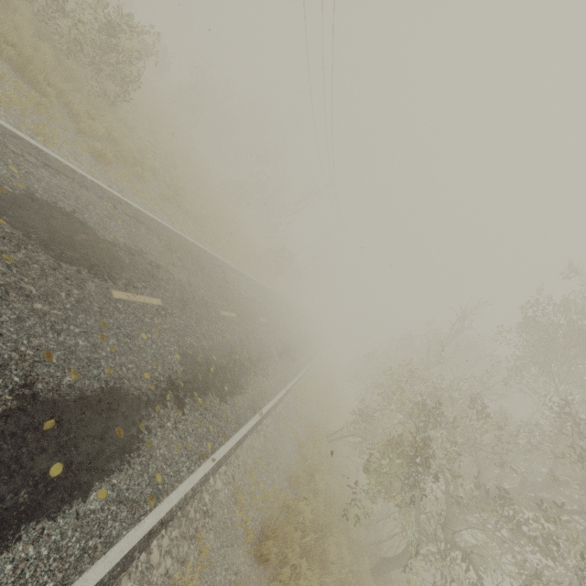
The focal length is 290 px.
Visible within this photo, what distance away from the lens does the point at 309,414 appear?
614 inches

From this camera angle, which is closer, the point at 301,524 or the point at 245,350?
the point at 301,524

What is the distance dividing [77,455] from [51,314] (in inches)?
75.4

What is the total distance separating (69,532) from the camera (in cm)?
302

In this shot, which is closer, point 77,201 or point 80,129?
point 77,201

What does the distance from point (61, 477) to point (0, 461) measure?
2.09 feet

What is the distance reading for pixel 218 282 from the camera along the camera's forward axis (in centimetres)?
1209

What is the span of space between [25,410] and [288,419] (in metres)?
9.98

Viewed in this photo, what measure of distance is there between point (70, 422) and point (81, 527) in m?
1.12

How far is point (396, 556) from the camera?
36.6 feet

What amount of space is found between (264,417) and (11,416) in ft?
23.9

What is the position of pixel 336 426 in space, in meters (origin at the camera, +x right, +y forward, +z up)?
(3.05, 20.58, -9.36)

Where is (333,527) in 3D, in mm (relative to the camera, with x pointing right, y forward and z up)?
(1239, 8906, -7139)

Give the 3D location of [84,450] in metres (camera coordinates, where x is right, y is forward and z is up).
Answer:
(-2.53, 3.56, -1.92)

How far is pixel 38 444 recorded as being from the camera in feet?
10.3

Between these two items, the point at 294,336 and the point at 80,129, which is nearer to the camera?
the point at 80,129

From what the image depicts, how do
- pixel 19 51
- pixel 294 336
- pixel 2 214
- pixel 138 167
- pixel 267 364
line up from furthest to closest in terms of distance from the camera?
pixel 294 336
pixel 267 364
pixel 138 167
pixel 19 51
pixel 2 214

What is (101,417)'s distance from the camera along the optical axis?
3984mm

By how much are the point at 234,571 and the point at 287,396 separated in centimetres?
826

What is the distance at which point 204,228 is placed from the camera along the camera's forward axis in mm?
15016

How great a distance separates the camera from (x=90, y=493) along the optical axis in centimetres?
339

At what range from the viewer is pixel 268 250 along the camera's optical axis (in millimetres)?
29359

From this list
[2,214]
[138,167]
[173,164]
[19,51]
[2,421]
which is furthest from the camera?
[173,164]
